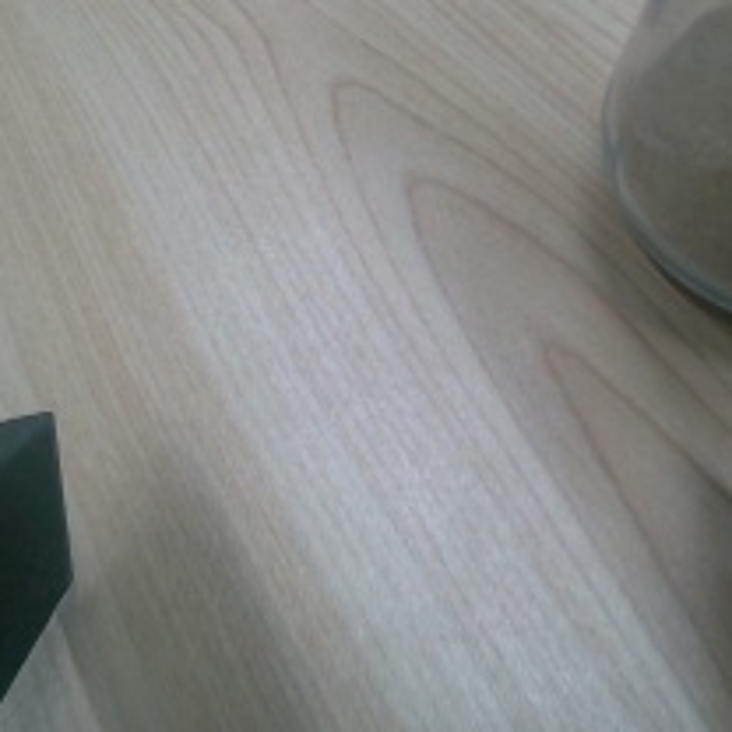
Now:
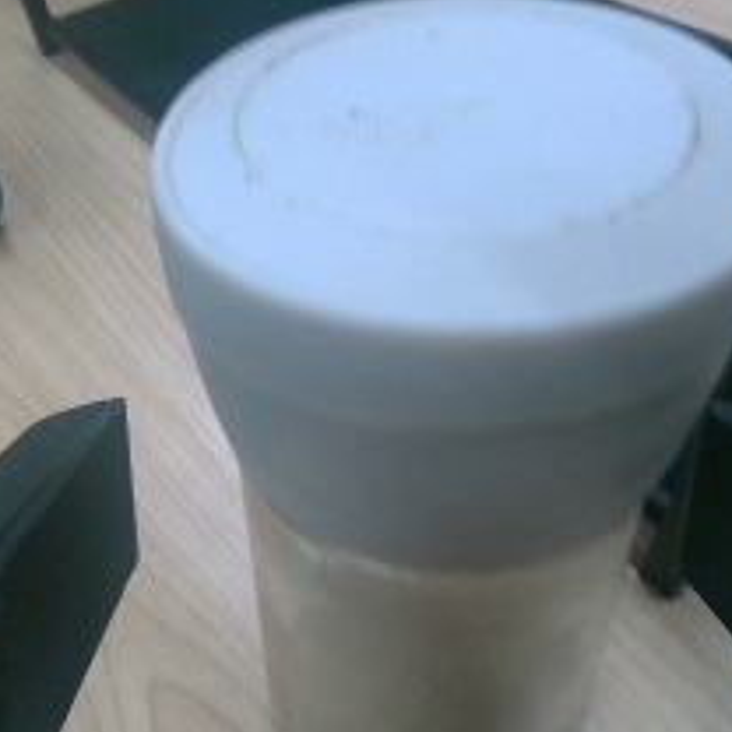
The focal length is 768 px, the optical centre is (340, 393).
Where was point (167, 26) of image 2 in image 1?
out of view
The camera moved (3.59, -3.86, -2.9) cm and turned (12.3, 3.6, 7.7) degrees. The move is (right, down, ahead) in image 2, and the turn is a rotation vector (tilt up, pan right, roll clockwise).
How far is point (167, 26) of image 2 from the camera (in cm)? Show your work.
Same point in image 1: out of view, so can't triangulate
Depth ≈ 33.5 cm
